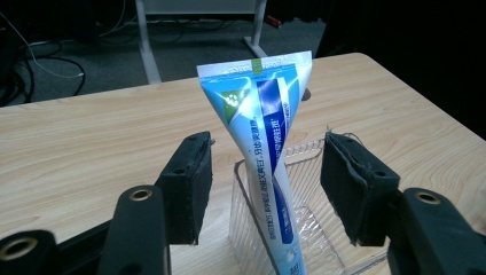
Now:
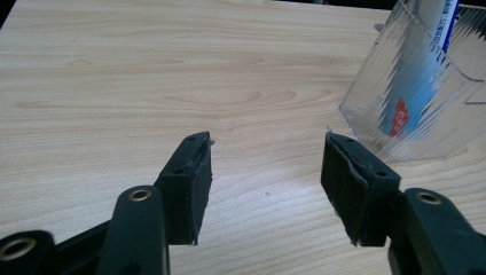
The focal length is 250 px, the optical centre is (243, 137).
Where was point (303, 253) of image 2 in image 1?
out of view
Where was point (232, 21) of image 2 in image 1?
[114, 128]
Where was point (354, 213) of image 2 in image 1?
on the gripper
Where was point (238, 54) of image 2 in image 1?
[115, 182]
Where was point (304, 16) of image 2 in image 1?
[204, 96]
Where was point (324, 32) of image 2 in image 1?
hidden
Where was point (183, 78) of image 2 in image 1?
hidden
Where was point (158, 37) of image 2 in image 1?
[11, 183]
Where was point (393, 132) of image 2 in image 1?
out of view
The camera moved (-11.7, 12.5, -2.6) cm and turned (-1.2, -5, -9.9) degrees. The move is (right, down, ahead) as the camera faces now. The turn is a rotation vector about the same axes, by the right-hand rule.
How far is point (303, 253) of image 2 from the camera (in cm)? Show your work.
Same point in image 1: out of view, so can't triangulate
Depth by eye ≈ 17.4 cm
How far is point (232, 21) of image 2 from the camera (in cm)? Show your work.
Same point in image 1: (114, 128)
Lens distortion: small
With the camera's turn undone = (114, 128) rotated by (1.2, 5, 9.9) degrees = (144, 104)
Disparity in x = 144 - 232 = -88 px
Pixels from centre = 144 - 243 = -99 px
Depth = (focal length × move right - pixels from centre × move ahead) / disparity = (250 × (-11.7) - (-99) × (-2.6)) / (-88) = (-2925 - 257.4) / (-88) = -3182.4 / (-88) = 36.2 cm
